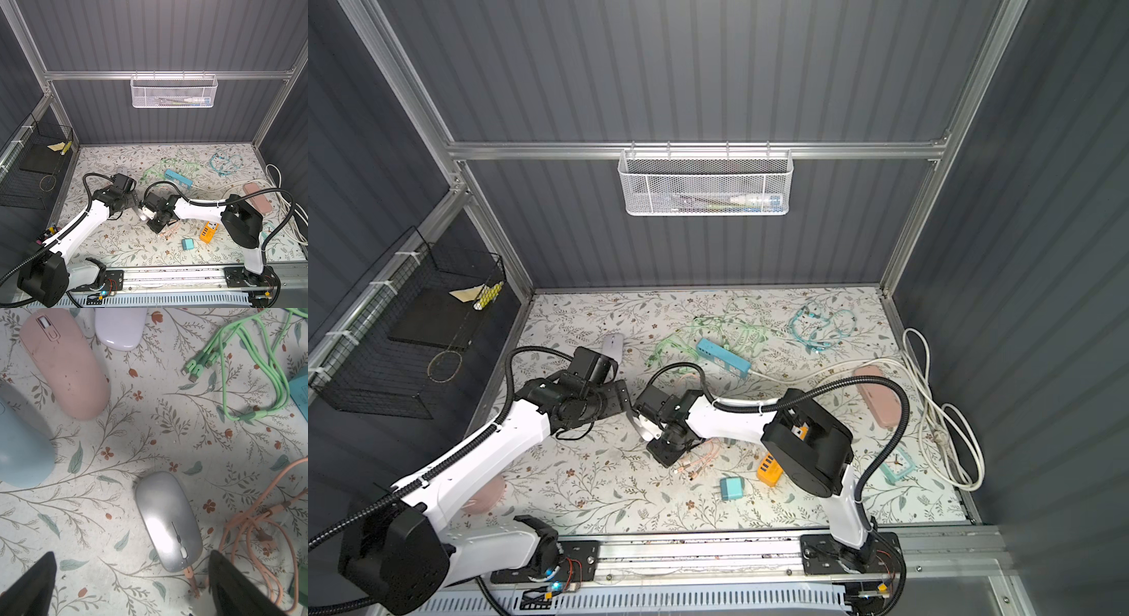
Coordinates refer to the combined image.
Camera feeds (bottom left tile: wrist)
(1) Which way should the end effector shift to line up with the silver mouse at 170,521, left or right?
Solution: Pretty sure it's right.
(2) How far ahead of your fingertips is the silver mouse at 170,521, counting only the way the gripper faces?
Solution: It's 8.0 cm.
